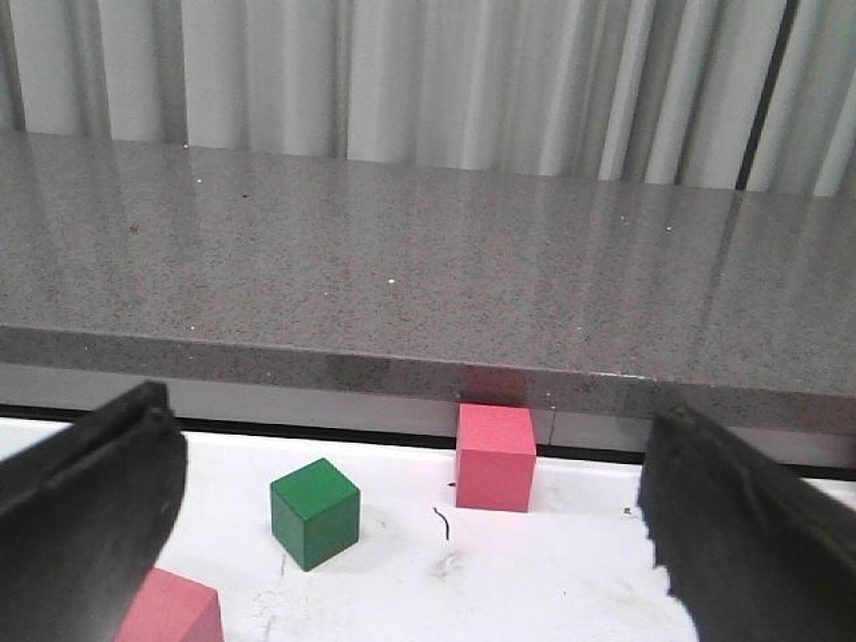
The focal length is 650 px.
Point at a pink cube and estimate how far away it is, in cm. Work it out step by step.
Location: (495, 467)
Opposite edges: (491, 509), (499, 406)
Size in pixels = sqrt((499 - 491)**2 + (509 - 406)**2) = 103 px
True size ~ 8.2 cm
Distance from the camera = focal length * true size / size in pixels = 650 * 8.2 / 103 = 51.7 cm
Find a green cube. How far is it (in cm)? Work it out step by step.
Location: (313, 500)
Opposite edges: (274, 536), (356, 487)
Size in pixels = sqrt((356 - 274)**2 + (536 - 487)**2) = 96 px
True size ~ 7.3 cm
Distance from the camera = focal length * true size / size in pixels = 650 * 7.3 / 96 = 49.4 cm
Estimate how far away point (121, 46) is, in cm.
107.2
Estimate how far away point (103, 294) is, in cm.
62.5
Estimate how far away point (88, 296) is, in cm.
62.0
